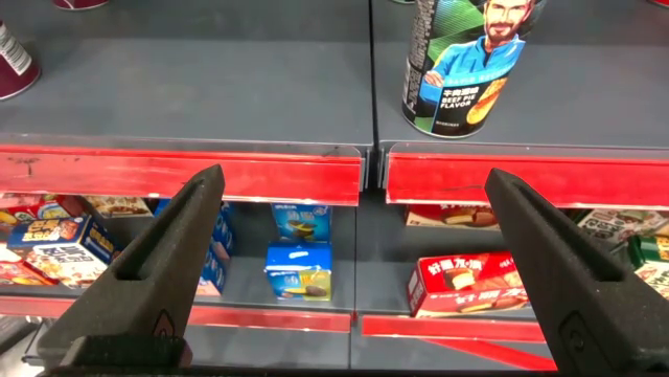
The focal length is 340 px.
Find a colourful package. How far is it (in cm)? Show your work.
Location: (298, 267)
Opposite edges: (266, 271), (330, 271)
Size in the image = 330 - 266 = 64 px
Real size ≈ 9.8 cm
Depth = focal length * real size / size in the image = 340 * 9.8 / 64 = 52.1 cm
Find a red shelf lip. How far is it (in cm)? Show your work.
Location: (581, 182)
Opposite edges: (388, 177), (655, 183)
Size in the image = sqrt((655 - 388)^2 + (183 - 177)^2) = 267 px
Real size ≈ 20.4 cm
Depth = focal length * real size / size in the image = 340 * 20.4 / 267 = 26.0 cm
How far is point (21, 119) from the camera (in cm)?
28.0
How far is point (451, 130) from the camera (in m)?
0.264
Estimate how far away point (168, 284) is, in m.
0.078
